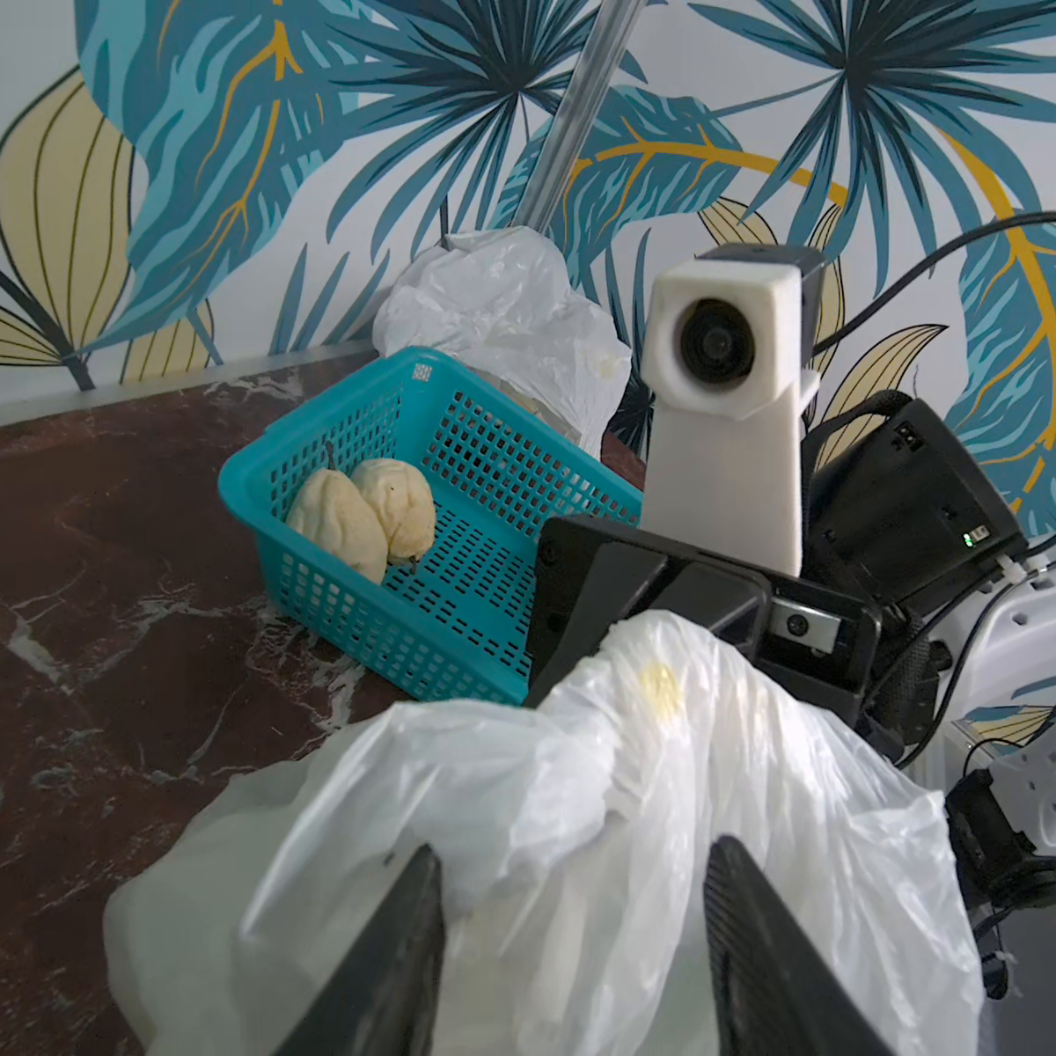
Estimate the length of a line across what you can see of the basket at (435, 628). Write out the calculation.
True size ≈ 24.6 cm
Edges: (333, 642), (501, 392)
Apparent size = sqrt((501 - 333)^2 + (642 - 392)^2) = 301 px
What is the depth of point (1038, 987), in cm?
54.0
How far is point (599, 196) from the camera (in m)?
0.78
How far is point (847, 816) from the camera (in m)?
0.11
